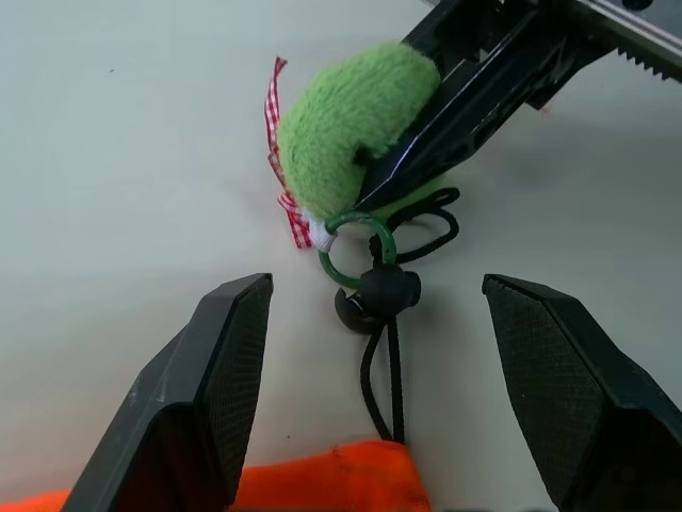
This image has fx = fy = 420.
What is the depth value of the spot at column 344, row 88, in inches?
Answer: Somewhere near 4.1in.
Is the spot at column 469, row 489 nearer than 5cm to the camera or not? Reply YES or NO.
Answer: NO
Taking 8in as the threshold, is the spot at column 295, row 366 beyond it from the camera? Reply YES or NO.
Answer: NO
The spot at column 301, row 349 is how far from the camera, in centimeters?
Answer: Somewhere near 11.3cm.
